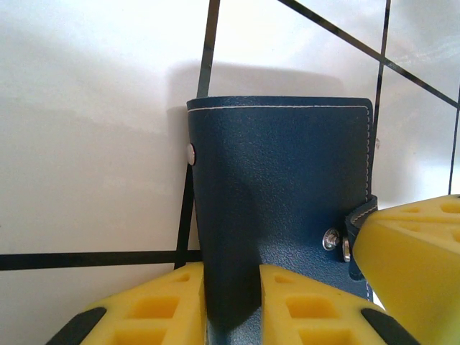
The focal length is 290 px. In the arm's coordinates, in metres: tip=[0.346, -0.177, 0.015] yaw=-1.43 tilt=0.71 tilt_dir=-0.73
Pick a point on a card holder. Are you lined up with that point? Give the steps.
Card holder: pixel (280, 187)
Going straight down, the gripper lands at: (232, 277)
Offset right in the picture ≈ 0.011 m
Offset up in the picture ≈ 0.030 m
Picture right, in the arm's axes = (cos(yaw), sin(yaw)) = (cos(-1.43), sin(-1.43)) = (0.140, -0.990)
Picture up, in the arm's axes = (-sin(yaw), cos(yaw)) = (0.990, 0.140)
Move = offset right × picture right + offset up × picture up = 0.011 × (0.140, -0.990) + 0.030 × (0.990, 0.140) = (0.031, -0.007) m
Goal = tip + move = (0.346, -0.177) + (0.031, -0.007) = (0.377, -0.184) m
Length of the move = √(0.031² + (-0.007)²) = 0.032 m
Lined up (within 0.02 m)? 0.032 ≥ 0.02, so no
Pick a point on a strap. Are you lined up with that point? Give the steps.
Strap: pixel (359, 215)
Going straight down, the gripper lands at: (232, 277)
Offset right in the picture ≈ 0.044 m
Offset up in the picture ≈ 0.019 m
Picture right, in the arm's axes = (cos(yaw), sin(yaw)) = (cos(-1.43), sin(-1.43)) = (0.140, -0.990)
Picture up, in the arm's axes = (-sin(yaw), cos(yaw)) = (0.990, 0.140)
Move = offset right × picture right + offset up × picture up = 0.044 × (0.140, -0.990) + 0.019 × (0.990, 0.140) = (0.025, -0.041) m
Goal = tip + move = (0.346, -0.177) + (0.025, -0.041) = (0.371, -0.218) m
Length of the move = √(0.025² + (-0.041)²) = 0.048 m
Lined up (within 0.02 m)? 0.048 ≥ 0.02, so no
